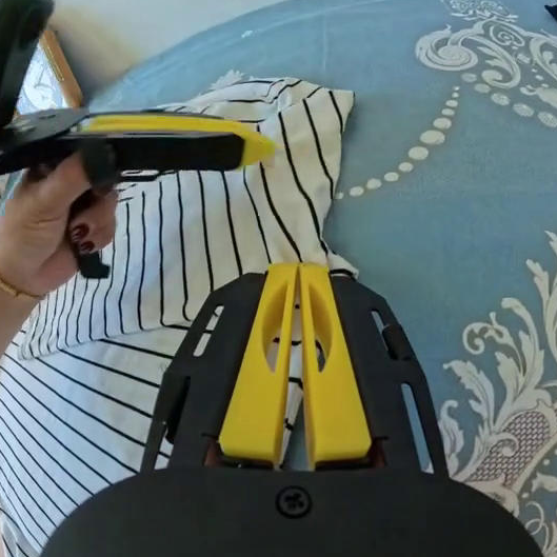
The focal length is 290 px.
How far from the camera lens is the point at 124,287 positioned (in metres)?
0.30

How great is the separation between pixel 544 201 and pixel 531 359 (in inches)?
4.78

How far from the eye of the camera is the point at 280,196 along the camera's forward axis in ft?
0.82

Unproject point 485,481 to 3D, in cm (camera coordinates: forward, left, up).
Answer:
(11.9, -11.9, -11.9)

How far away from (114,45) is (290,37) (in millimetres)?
656

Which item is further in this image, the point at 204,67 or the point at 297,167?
the point at 204,67

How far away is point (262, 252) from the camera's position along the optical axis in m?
0.24

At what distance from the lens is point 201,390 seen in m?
0.07

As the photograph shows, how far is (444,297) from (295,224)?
0.13 meters

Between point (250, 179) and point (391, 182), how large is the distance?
0.13 m

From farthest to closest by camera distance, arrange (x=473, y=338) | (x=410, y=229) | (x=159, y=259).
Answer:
(x=159, y=259) > (x=410, y=229) > (x=473, y=338)

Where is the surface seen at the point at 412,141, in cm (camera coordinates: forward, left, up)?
(23.1, -11.9, 12.4)

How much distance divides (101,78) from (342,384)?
46.39 inches

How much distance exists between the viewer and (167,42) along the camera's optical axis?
64.8 cm

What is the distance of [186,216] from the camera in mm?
297

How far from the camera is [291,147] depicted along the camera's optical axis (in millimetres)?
261

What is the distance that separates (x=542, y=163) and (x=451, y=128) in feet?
0.29

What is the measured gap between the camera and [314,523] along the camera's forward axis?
1.62 inches

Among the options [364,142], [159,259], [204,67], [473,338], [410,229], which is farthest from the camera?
[204,67]

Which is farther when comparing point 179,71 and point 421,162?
point 179,71

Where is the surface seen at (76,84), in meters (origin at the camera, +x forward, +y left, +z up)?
(0.695, 0.660, 0.614)

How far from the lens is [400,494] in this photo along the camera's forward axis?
0.04 metres

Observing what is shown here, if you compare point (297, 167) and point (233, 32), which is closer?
point (297, 167)
